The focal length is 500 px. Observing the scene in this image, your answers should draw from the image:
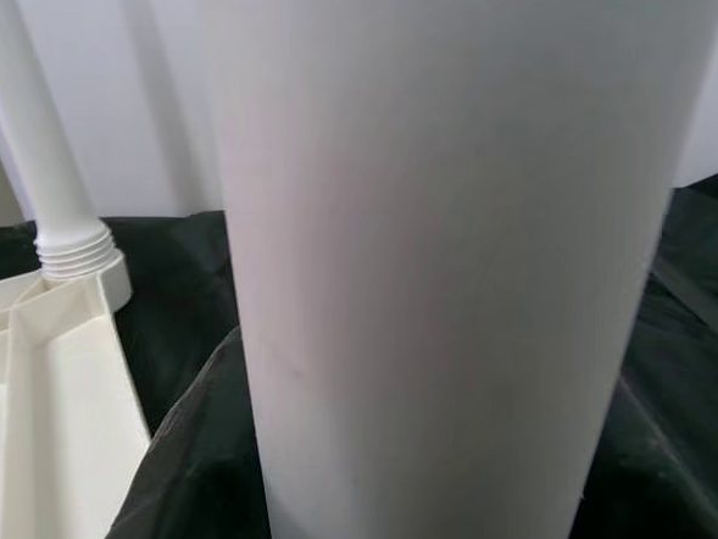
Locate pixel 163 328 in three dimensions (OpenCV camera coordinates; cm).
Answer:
(-11.3, 3.4, 28.2)

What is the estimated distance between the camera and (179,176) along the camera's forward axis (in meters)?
0.428

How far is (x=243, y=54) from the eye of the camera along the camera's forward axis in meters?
0.046

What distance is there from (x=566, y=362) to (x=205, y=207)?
1.372 feet

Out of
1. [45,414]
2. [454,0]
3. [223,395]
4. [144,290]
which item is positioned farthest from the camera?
[144,290]

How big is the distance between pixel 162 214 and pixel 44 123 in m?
0.134

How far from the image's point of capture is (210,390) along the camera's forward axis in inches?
2.57

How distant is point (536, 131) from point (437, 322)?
2.0 centimetres

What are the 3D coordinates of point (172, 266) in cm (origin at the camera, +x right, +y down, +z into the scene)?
(-14.0, -0.2, 36.5)

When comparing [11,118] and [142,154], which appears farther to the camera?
[142,154]

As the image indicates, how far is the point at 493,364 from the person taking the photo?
0.053 meters

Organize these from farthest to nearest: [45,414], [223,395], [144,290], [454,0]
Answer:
[144,290] > [45,414] > [223,395] > [454,0]

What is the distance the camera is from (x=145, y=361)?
252 mm

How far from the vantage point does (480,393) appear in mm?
54

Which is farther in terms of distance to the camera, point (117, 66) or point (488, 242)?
point (117, 66)

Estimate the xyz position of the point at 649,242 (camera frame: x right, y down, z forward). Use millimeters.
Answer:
(32, -3, 54)

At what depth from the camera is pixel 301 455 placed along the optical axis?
5.5 cm

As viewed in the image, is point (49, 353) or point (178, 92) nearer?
point (49, 353)

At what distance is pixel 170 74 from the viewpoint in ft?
1.306

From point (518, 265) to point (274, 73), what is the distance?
1.16 inches

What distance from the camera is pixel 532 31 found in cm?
4.0
